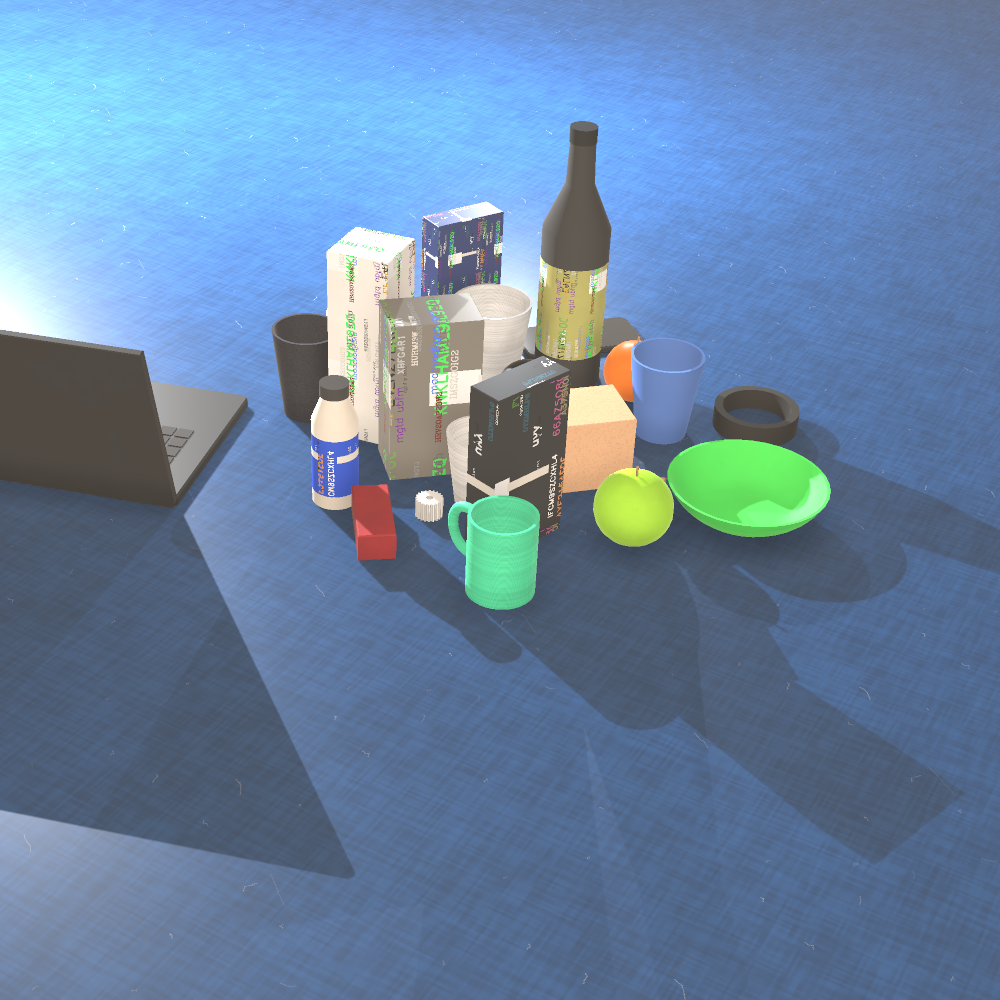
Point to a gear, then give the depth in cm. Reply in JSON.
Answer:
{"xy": [429, 506], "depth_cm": 168.7}

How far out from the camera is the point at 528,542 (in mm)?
1550

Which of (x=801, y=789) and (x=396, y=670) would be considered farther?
(x=396, y=670)

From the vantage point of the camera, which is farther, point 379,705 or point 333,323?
point 333,323

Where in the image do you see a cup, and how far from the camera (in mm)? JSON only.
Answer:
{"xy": [664, 387], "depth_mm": 1795}

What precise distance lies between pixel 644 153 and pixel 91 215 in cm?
82.6

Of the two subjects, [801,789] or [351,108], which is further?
[351,108]

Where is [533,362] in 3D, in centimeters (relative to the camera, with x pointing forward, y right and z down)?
(160.9, 3.2, -13.0)

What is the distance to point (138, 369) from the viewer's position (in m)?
1.56

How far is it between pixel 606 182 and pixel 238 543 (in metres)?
1.03

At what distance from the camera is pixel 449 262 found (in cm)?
190.9

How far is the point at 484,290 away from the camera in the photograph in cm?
193.0

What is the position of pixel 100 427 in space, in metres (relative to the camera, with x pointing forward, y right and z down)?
(1.630, -0.384, -0.070)

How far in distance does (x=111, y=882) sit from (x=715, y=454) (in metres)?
0.80

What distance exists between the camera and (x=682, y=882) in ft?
4.26

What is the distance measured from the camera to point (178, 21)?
2988 mm

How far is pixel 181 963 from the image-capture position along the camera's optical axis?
1.21 meters

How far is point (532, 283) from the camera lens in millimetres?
2165

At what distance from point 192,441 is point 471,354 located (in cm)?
31.7
